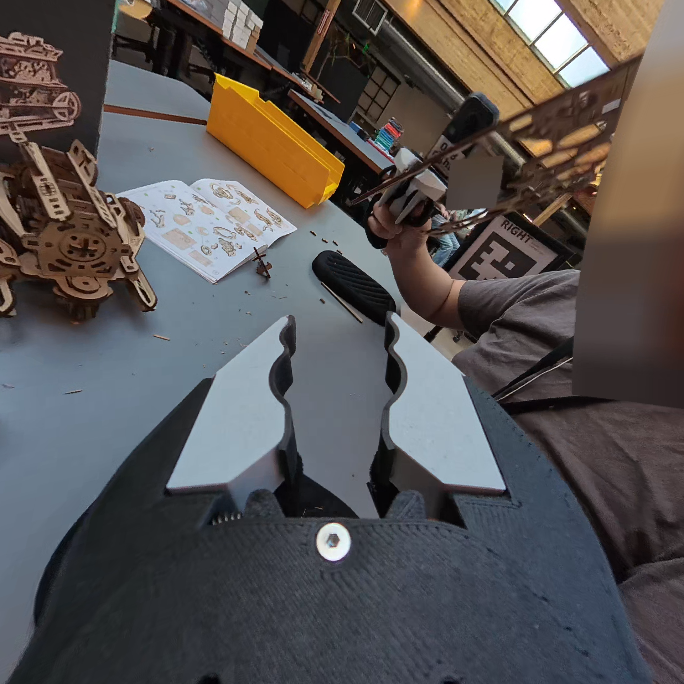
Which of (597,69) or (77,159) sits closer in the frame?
(77,159)

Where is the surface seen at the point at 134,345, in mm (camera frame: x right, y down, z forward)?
(-164, 2, 227)

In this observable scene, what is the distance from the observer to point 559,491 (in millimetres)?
61

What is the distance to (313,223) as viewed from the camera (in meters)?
0.65

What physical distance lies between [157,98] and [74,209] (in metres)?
0.61

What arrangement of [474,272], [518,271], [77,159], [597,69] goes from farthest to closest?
[597,69], [474,272], [518,271], [77,159]

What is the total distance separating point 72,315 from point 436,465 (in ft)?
0.86

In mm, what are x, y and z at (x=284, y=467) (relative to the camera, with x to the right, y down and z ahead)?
(-15, 32, 74)

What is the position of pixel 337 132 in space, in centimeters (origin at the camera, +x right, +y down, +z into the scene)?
(-2.5, -115.9, 158.7)

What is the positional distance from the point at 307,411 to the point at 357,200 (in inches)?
9.49

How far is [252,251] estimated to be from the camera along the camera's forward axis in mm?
391

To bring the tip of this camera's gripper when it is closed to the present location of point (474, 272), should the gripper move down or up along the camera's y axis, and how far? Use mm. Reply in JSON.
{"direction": "up", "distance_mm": 204}

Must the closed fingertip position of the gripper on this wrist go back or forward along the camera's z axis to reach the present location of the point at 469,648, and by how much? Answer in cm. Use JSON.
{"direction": "back", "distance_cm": 11.4}

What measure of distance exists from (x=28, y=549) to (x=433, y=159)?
337 millimetres

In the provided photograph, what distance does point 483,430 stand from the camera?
7.5cm

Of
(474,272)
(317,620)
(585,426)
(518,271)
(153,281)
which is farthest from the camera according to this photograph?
(474,272)

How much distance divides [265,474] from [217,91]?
0.77 meters

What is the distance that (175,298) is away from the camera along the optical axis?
0.923ft

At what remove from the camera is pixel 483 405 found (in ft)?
0.27

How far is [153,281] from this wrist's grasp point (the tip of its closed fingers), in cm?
22.5

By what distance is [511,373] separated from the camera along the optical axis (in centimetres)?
38.6

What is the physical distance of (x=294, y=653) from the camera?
3.9cm

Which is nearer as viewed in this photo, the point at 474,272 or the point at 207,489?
the point at 207,489

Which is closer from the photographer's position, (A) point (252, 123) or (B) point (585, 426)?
(B) point (585, 426)

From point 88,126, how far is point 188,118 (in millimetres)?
407

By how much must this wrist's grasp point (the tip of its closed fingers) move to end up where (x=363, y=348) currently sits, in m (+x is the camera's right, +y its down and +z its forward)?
(0.033, 0.024, 0.275)

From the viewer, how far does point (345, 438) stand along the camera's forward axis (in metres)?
0.29
